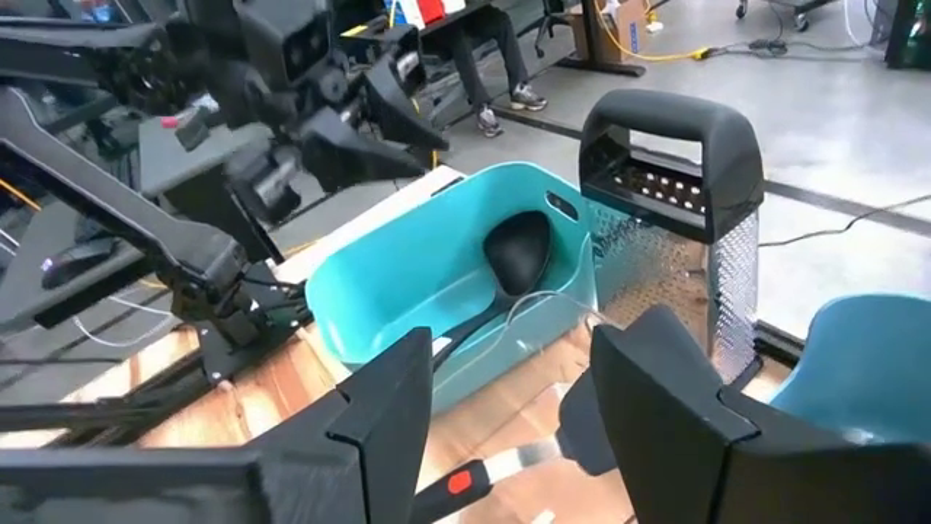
* **distance, fingertips to the black ladle at <517, 251>:** 43.4 cm
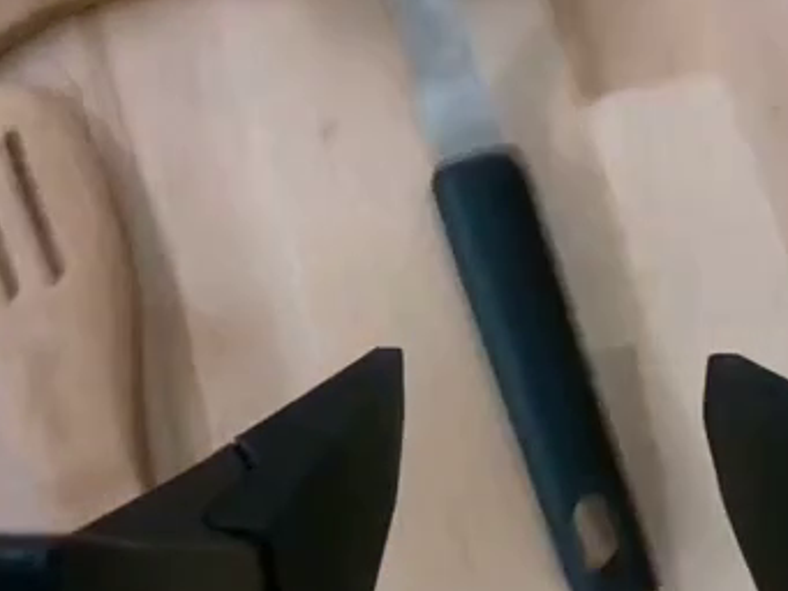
* **distance, fingertips to the slotted wooden spatula at <5, 287>:** 16.3 cm
